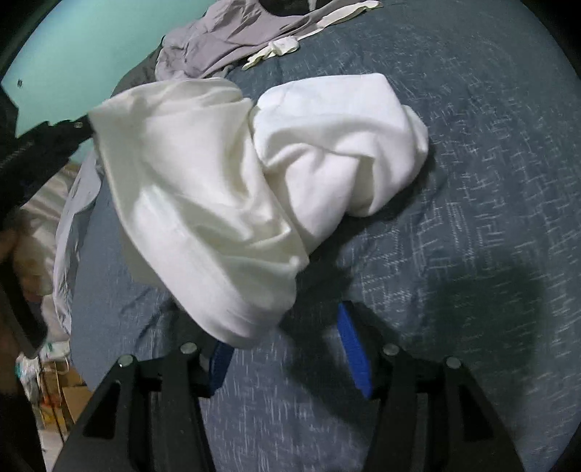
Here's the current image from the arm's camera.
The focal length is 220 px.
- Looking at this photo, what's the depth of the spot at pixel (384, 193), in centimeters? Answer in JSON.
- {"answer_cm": 11.5}
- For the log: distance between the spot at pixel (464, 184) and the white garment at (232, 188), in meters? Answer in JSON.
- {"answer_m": 0.140}
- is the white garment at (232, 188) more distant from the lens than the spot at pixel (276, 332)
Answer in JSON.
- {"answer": false}
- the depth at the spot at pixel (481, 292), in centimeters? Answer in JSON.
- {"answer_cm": 8.9}
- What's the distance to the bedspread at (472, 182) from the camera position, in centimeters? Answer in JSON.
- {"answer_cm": 10.5}
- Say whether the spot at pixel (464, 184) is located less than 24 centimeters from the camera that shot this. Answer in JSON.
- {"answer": true}
